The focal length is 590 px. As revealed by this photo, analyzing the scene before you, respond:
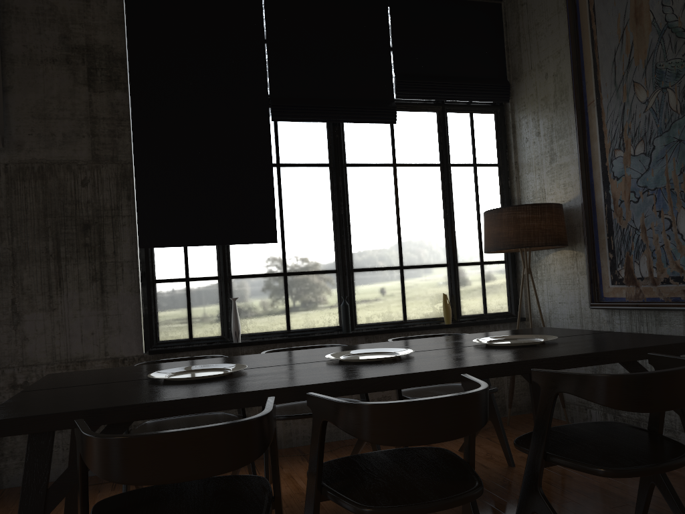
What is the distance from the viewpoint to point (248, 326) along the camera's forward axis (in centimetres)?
548

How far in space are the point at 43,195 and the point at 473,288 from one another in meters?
4.13

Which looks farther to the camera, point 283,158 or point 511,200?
point 511,200

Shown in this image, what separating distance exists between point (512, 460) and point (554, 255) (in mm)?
2199

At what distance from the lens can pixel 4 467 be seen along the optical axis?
4.76m

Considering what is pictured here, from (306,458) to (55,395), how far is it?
105 inches

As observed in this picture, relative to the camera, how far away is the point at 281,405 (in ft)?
14.6

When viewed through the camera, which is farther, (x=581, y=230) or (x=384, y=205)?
(x=384, y=205)

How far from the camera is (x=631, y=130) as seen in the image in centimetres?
469

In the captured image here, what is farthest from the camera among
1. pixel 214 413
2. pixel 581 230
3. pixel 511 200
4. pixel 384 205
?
pixel 511 200

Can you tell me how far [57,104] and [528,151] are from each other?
4.44 m

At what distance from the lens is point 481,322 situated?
6017 millimetres

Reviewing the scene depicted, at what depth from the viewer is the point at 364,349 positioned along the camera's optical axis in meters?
3.76

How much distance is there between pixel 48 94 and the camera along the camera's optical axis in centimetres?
497

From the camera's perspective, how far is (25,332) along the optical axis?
4.85m

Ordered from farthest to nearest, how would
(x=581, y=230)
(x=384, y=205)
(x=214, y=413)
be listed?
(x=384, y=205), (x=581, y=230), (x=214, y=413)

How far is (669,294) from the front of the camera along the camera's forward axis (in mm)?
4420

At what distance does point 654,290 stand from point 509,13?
342 centimetres

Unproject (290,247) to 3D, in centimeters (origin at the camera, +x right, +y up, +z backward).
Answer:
(-49, 27, -563)

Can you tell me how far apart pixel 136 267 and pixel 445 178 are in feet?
10.3

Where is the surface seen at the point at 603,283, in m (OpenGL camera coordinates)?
(2.23, -0.06, -5.07)

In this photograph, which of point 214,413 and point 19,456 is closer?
point 214,413

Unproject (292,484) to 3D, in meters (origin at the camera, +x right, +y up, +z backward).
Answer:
(-0.37, -1.54, -4.38)
